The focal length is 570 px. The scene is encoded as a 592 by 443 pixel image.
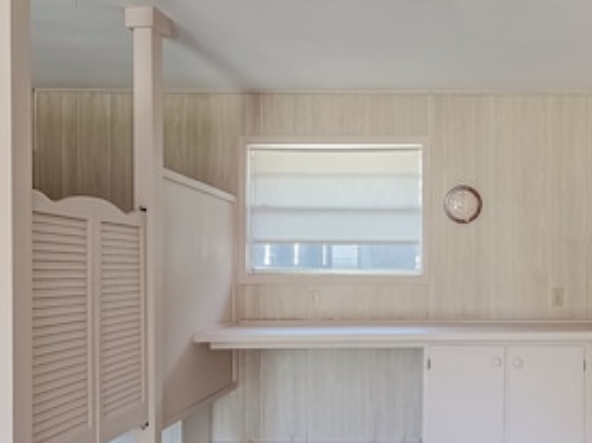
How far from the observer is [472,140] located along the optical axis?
378cm

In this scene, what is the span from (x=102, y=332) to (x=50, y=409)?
1.36 ft

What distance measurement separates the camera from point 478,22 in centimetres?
270

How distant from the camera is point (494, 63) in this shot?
3.21 m

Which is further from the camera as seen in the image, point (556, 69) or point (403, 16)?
point (556, 69)

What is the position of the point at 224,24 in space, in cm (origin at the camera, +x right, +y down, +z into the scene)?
(-30, -95, 304)

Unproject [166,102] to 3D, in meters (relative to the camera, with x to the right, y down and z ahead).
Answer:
(-0.81, -0.79, 4.27)

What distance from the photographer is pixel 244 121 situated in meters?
4.16

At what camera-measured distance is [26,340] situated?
2036 millimetres

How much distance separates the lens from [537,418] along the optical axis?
9.54 feet

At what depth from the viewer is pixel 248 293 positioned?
4.07 metres

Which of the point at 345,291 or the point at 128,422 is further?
the point at 345,291

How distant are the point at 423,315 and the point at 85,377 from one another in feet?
7.11

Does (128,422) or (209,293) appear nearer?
(128,422)

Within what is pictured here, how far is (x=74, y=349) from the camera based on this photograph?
2.35 meters

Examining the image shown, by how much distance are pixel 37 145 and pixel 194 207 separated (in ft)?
5.01

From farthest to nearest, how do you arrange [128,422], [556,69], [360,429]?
1. [360,429]
2. [556,69]
3. [128,422]

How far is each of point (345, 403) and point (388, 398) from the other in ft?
0.98

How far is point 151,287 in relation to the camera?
2.89 metres

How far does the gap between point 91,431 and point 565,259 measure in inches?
114

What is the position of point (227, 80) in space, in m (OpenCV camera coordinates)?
(-0.38, -0.88, 3.93)

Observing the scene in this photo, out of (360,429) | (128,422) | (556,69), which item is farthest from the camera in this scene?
(360,429)

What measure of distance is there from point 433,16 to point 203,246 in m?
1.86
